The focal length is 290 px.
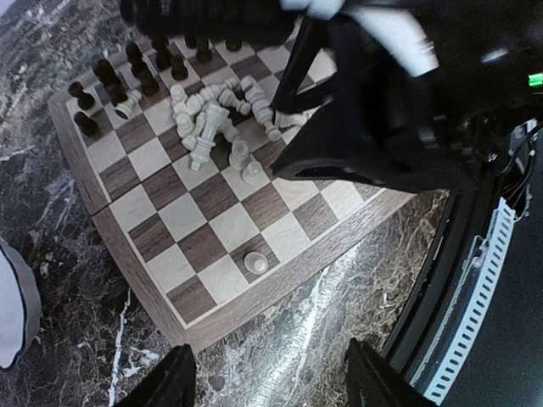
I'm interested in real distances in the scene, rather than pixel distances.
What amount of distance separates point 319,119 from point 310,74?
182 mm

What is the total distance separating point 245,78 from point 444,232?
0.859 ft

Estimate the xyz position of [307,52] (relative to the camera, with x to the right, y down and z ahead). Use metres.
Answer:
(0.022, -0.077, 0.132)

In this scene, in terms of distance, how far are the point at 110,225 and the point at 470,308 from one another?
38.7 cm

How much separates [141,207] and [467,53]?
0.232 metres

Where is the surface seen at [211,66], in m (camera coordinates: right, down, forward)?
(-0.050, -0.131, 0.253)

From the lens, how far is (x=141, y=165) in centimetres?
23.0

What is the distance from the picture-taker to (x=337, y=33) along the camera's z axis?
9.8cm

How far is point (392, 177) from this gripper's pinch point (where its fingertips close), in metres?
0.079

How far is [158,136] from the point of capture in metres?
0.236

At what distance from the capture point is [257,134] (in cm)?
24.6

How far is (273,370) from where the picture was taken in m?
0.239

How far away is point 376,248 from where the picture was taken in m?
0.269

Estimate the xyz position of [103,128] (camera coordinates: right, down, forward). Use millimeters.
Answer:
(-146, -69, 232)

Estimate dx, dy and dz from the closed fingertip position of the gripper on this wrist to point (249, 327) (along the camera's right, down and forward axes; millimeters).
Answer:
(-15, 55, 151)

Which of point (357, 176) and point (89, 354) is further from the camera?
point (89, 354)

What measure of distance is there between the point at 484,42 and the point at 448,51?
1.2 centimetres

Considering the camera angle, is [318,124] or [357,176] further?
[357,176]

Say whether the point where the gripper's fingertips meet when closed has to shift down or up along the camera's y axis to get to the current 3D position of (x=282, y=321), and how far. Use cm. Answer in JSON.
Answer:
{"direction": "down", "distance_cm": 5.1}

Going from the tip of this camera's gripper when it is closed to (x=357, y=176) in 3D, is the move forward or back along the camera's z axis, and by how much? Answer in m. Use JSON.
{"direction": "forward", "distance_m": 0.050}

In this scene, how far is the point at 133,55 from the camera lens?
0.214 meters

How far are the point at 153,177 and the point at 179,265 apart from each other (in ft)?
0.247

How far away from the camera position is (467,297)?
269 mm

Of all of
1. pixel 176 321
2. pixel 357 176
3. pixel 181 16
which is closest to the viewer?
pixel 181 16

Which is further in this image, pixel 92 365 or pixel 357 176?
pixel 92 365

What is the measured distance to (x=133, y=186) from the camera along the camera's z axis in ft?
0.743

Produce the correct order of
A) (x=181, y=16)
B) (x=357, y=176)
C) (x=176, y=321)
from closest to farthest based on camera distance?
(x=181, y=16)
(x=357, y=176)
(x=176, y=321)
